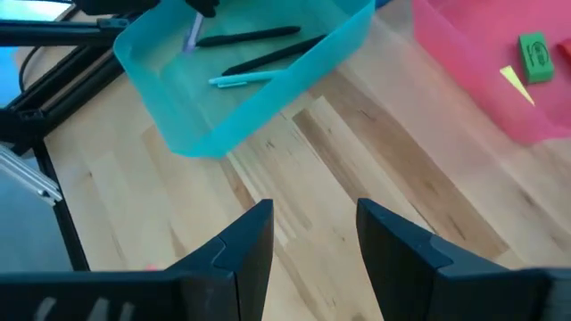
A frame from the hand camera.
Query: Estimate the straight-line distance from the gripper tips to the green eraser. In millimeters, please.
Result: about 304 mm
